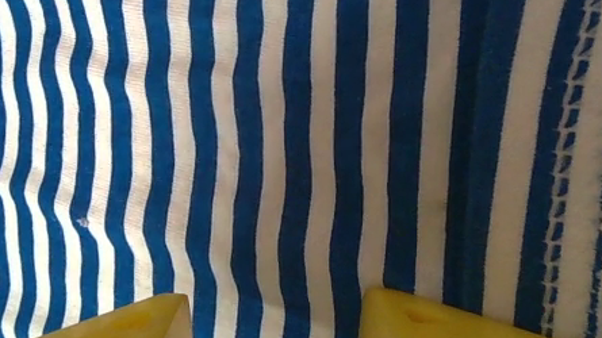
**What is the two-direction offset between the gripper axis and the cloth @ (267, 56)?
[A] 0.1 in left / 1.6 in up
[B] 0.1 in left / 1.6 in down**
[A]

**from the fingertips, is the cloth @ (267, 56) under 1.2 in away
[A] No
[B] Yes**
[A]

